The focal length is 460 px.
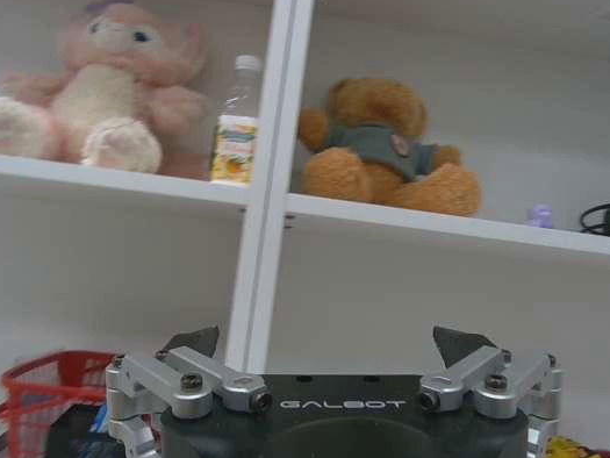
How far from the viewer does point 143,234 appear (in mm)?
670

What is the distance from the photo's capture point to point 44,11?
689mm

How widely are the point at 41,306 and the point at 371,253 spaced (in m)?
0.489

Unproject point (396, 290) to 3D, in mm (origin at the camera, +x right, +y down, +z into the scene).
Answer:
(138, 92, 686)

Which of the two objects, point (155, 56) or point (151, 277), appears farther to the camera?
point (151, 277)

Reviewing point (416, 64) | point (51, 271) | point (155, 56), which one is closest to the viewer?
point (155, 56)

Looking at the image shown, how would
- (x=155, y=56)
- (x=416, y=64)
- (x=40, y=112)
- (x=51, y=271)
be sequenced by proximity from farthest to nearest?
(x=416, y=64), (x=51, y=271), (x=155, y=56), (x=40, y=112)

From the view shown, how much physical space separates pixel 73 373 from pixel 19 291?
5.82 inches

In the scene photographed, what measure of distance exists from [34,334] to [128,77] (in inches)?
15.36

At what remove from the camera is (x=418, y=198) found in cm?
51.3

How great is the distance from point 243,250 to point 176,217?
269 mm

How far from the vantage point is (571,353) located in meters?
0.692

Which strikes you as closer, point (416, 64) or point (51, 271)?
point (51, 271)

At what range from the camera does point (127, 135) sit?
1.527ft

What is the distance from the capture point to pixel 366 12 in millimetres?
692

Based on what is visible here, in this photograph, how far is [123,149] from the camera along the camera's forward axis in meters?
0.467

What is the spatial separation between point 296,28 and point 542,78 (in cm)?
46.9

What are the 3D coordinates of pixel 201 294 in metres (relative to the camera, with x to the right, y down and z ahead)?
(-0.151, 0.096, 0.668)

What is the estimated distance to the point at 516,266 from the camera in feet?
2.279

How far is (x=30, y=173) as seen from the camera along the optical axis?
43.6 centimetres

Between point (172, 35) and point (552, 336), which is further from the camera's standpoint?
point (552, 336)

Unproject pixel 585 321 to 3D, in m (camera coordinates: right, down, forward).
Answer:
(0.432, 0.143, 0.696)

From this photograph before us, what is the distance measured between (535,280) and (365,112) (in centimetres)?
37.1
